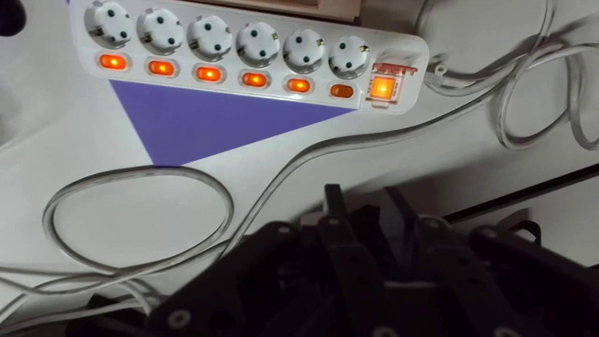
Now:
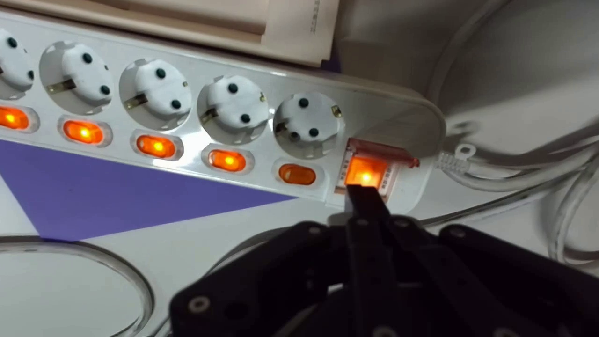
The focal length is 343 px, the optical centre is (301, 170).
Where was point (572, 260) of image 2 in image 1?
[513, 144]
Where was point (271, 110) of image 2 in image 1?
[326, 50]
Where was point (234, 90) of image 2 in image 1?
[299, 40]
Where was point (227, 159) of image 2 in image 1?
[299, 84]
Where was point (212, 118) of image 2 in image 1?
[286, 60]
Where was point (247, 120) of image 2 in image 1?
[307, 60]
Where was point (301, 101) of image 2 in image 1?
[341, 45]
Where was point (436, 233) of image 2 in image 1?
[426, 131]
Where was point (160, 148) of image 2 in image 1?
[257, 80]
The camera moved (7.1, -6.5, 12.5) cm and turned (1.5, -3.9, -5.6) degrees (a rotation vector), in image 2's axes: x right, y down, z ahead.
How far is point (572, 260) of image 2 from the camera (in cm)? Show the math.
Match in image 1: (513, 144)
Lens distortion: small
Without the rotation = (513, 144) rotated by (-1.5, 3.9, 5.6) degrees = (548, 175)
Shift in y = 175 − 260 = -85 px
Pixels from centre = 175 − 170 = 5 px
Depth = (focal length × move down − pixels from centre × move ahead) ÷ shift = (343 × (-6.5) − 5 × 12.5) ÷ (-85) = (-2229.5 − 62.5) ÷ (-85) = -2292 ÷ (-85) = 27.0 cm
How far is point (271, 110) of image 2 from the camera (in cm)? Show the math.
Match in image 1: (326, 50)
Lens distortion: small
Without the rotation = (326, 50) rotated by (-1.5, 3.9, 5.6) degrees = (360, 63)
Shift in x = 360 − 271 = 89 px
Pixels from centre = 360 − 301 = 59 px
Depth = (focal length × move right − pixels from centre × move ahead) ÷ shift = (343 × 7.1 − 59 × 12.5) ÷ 89 = (2435.3 − 737.5) ÷ 89 = 1697.8 ÷ 89 = 19.1 cm
